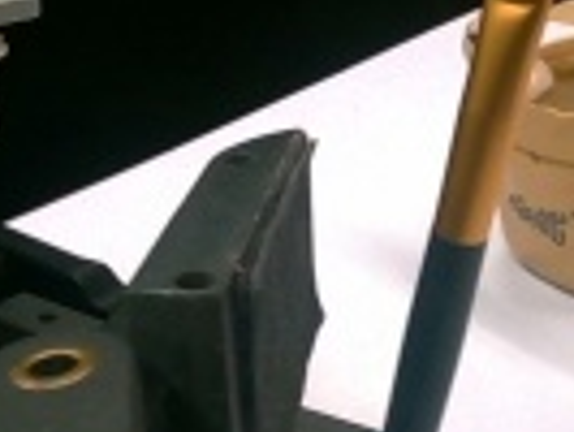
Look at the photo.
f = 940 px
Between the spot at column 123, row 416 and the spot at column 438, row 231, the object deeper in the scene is the spot at column 438, row 231.
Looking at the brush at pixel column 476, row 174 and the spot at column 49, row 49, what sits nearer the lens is the brush at pixel column 476, row 174.
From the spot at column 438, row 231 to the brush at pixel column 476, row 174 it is 1.0cm.
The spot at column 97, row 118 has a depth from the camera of 113.5cm.
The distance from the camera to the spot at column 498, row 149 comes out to 11.1cm.
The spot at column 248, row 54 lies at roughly 125.3cm from the camera.
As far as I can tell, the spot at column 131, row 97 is 115.7cm from the camera.
